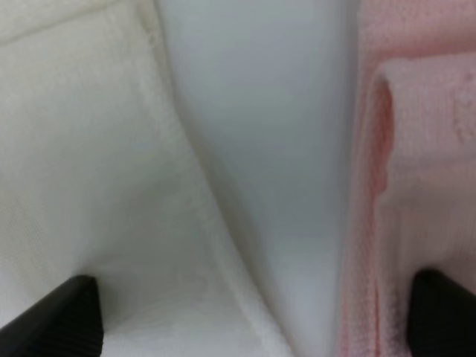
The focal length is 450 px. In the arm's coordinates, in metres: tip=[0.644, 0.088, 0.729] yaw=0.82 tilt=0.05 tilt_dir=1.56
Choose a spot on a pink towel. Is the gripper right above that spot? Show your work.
Pink towel: pixel (413, 196)
Going straight down, the gripper lands at: (254, 291)
Gap right in the image: about 0.036 m
Gap up in the image: about 0.031 m
Image right, in the arm's axes = (cos(yaw), sin(yaw)) = (cos(0.82), sin(0.82)) = (0.682, 0.731)
Image up, in the arm's axes = (-sin(yaw), cos(yaw)) = (-0.731, 0.682)
Move = gap right * image right + gap up * image up = 0.036 * (0.682, 0.731) + 0.031 * (-0.731, 0.682) = (0.002, 0.047) m
Goal = tip + move = (0.644, 0.088) + (0.002, 0.047) = (0.646, 0.135) m
Length of the move = sqrt(0.002^2 + 0.047^2) = 0.047 m
Lined up (within 0.02 m)? 0.047 >= 0.02, so no
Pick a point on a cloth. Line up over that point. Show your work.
Cloth: pixel (106, 198)
Going straight down, the gripper lands at: (254, 291)
Gap right in the image: about -0.037 m
Gap up in the image: about 0.027 m
Image right, in the arm's axes = (cos(yaw), sin(yaw)) = (cos(0.82), sin(0.82)) = (0.682, 0.731)
Image up, in the arm's axes = (-sin(yaw), cos(yaw)) = (-0.731, 0.682)
Move = gap right * image right + gap up * image up = -0.037 * (0.682, 0.731) + 0.027 * (-0.731, 0.682) = (-0.045, -0.009) m
Goal = tip + move = (0.644, 0.088) + (-0.045, -0.009) = (0.599, 0.079) m
Length of the move = sqrt((-0.045)^2 + (-0.009)^2) = 0.046 m
Already lined up (within 0.02 m)? 0.046 >= 0.02, so no
